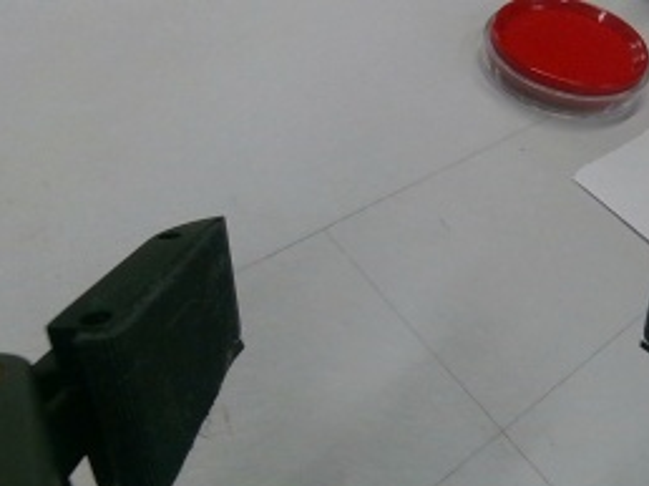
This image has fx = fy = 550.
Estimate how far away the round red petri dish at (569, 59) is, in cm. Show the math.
Physical size ≈ 7.7 cm
Edges: (484, 56), (647, 56)
Size in pixels = 647 - 484 = 163 px
Depth = focal length · physical size / size in pixels = 550 · 7.7 / 163 = 26.0 cm
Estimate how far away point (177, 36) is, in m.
0.241
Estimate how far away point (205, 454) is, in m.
0.142
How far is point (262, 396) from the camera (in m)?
0.154
